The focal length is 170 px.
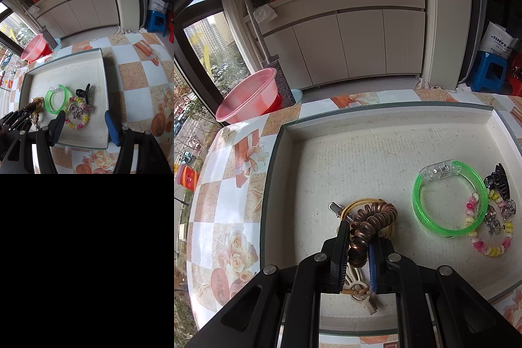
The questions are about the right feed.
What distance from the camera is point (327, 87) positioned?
123.0 cm

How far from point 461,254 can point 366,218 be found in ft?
0.322

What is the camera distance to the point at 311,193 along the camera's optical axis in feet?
0.560

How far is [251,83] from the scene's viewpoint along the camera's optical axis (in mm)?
753

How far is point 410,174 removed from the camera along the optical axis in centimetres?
15.9

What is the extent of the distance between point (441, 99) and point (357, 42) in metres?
1.024

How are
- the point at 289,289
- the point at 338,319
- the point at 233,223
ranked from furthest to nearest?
the point at 233,223 > the point at 338,319 > the point at 289,289

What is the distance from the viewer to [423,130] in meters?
0.185

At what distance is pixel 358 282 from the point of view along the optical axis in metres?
0.116

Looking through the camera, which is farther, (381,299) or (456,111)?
(456,111)

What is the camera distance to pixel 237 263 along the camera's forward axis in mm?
141

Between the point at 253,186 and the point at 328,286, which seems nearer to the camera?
the point at 328,286

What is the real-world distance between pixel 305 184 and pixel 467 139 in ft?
0.679

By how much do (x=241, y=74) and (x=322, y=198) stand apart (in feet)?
4.583

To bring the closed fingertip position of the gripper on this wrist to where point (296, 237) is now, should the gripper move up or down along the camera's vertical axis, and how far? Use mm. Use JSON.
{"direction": "down", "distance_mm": 21}

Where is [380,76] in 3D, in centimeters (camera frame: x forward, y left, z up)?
(120.2, -25.9, 82.8)

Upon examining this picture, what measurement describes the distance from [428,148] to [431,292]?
0.152 metres

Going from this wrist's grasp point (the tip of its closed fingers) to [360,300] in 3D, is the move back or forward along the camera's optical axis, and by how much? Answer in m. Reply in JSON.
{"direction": "back", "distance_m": 0.020}

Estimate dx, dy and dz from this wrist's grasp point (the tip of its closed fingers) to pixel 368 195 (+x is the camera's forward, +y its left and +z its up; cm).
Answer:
(2.9, -1.1, 2.1)

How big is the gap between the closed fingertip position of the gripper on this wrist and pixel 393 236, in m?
0.034

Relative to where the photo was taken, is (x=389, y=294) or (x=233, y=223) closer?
(x=389, y=294)

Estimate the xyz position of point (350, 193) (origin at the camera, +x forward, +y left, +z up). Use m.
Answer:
(0.162, -0.002, -0.019)

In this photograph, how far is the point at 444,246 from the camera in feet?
0.391

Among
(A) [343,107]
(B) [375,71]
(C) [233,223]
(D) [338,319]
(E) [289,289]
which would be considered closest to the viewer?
(E) [289,289]

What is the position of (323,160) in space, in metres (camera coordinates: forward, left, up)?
(0.188, 0.028, 0.016)

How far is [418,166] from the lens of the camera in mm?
162

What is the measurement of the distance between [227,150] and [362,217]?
25.8 centimetres
